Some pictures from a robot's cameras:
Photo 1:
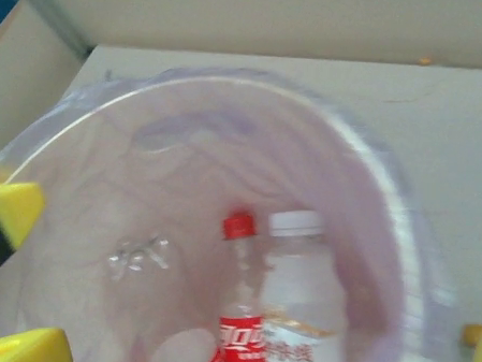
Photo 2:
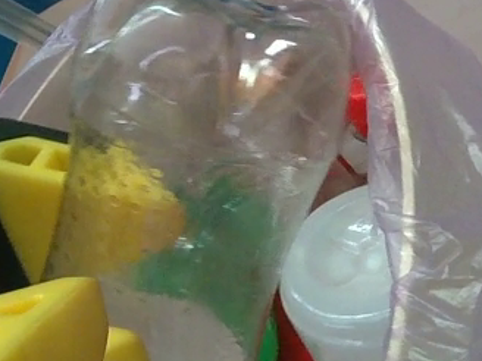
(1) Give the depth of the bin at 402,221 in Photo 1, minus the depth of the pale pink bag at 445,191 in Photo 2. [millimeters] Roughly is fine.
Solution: 51mm.
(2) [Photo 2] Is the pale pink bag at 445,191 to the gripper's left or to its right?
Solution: Right.
